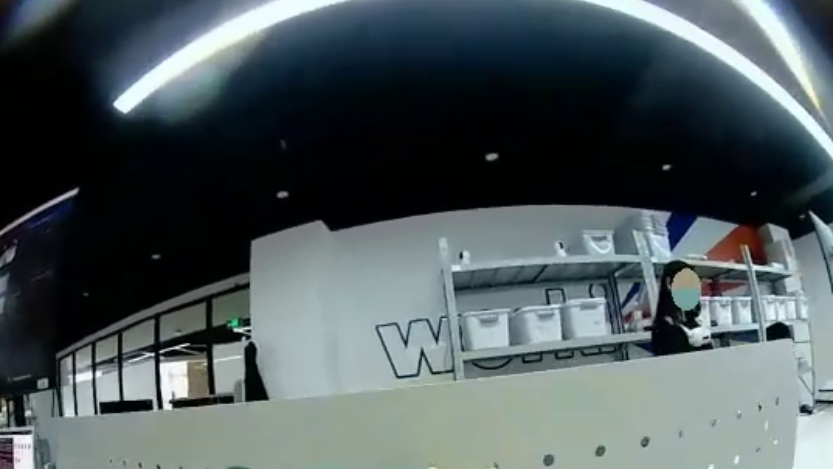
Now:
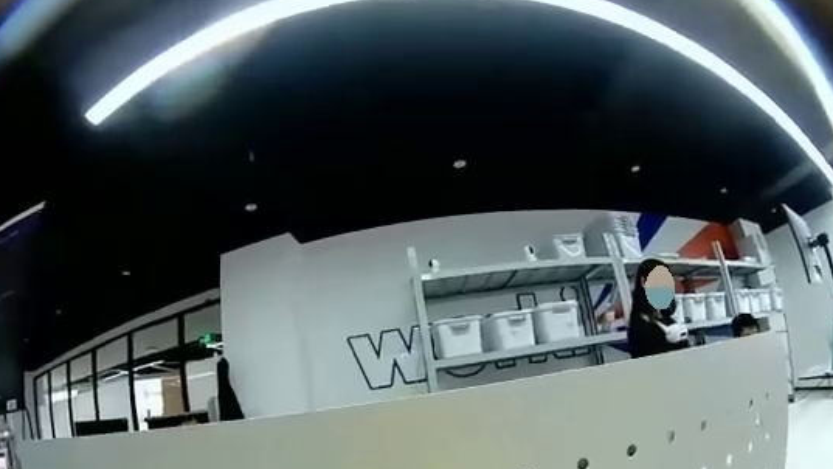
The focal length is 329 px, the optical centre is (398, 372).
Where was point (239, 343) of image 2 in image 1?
[267, 328]
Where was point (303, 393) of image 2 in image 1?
[330, 379]
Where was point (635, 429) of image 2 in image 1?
[646, 424]
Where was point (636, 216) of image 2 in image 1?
[666, 215]
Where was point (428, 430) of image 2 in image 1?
[463, 414]
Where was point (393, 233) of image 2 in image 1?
[425, 223]
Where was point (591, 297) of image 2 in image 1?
[619, 295]
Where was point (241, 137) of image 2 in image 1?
[272, 125]
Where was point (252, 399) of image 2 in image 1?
[278, 383]
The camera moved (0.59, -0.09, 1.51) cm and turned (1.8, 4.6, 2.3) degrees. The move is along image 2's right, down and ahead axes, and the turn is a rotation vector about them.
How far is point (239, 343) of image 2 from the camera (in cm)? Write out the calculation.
Match in image 1: (267, 328)
Lens distortion: too large to triangulate
Estimated depth ~ 258.3 cm
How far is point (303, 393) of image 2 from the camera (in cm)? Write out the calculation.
Match in image 1: (330, 379)
Lens distortion: small
Without the rotation = (330, 379) rotated by (-1.8, -4.6, -2.3) degrees = (302, 393)
Disparity in x = 302 - 303 = -1 px, too small to triangulate
Estimated depth ~ 253.3 cm
